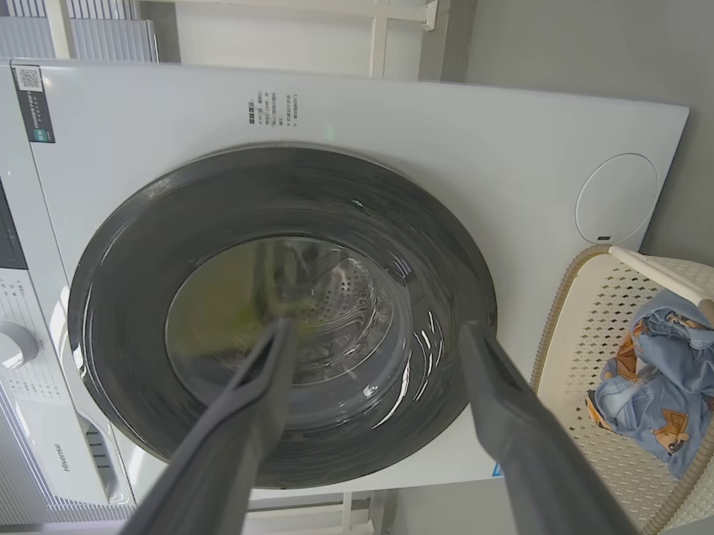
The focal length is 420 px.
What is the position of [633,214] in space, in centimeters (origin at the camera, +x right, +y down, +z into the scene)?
(32.7, -6.3, 47.2)

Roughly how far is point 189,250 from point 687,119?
21.69 inches

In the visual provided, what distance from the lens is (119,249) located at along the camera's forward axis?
387mm

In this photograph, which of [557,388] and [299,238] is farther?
[557,388]

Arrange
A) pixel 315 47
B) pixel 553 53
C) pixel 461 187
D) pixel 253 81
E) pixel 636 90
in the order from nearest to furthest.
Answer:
pixel 253 81, pixel 461 187, pixel 636 90, pixel 553 53, pixel 315 47

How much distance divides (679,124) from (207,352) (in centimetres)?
60.5

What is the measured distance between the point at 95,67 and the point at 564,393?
63.4 centimetres

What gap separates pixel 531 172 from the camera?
0.433 metres

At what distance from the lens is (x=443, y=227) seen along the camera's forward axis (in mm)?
401

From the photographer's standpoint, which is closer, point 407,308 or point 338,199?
point 338,199

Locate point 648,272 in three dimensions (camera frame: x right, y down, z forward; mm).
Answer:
(240, 4, 328)

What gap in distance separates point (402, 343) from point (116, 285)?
1.041 feet

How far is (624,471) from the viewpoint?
0.461 m

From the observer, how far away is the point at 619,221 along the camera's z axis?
47.5 centimetres

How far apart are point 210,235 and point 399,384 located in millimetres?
289

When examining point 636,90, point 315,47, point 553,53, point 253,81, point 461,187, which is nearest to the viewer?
point 253,81

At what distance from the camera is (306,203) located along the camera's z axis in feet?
1.261

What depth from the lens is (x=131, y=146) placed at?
39.0cm

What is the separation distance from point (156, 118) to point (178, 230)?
10.4 centimetres

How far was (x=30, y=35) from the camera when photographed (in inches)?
42.54

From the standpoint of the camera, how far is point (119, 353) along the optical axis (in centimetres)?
45.5

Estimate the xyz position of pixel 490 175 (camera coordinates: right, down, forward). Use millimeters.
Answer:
(141, -97, 428)
